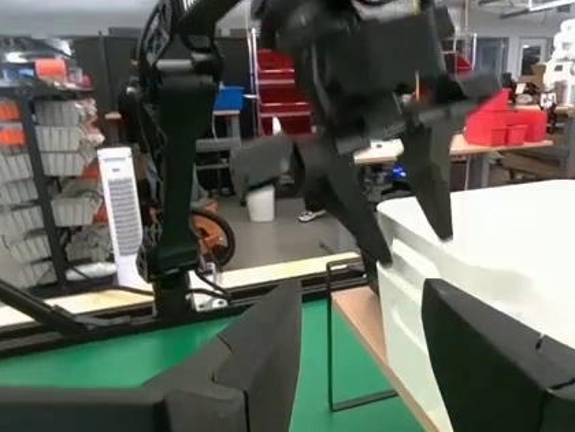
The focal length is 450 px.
Question: Let me check the distance from the light wood shelf at (356, 309) to the spot at (21, 205). A rough figure will do. Answer in a sentence.
Answer: The 3D distance between the light wood shelf at (356, 309) and the spot at (21, 205) comes to 2.5 metres.

Question: Let me check the distance from the spot at (508, 353) to the spot at (63, 285). A rough figure will do. Answer in a sentence.
Answer: The 3D distance between the spot at (508, 353) and the spot at (63, 285) comes to 2.7 metres.

Question: Let me check the distance from the spot at (494, 37) to the spot at (39, 45). A rough figure will do. Answer in a sentence.
Answer: The 3D distance between the spot at (494, 37) and the spot at (39, 45) comes to 4.8 metres.

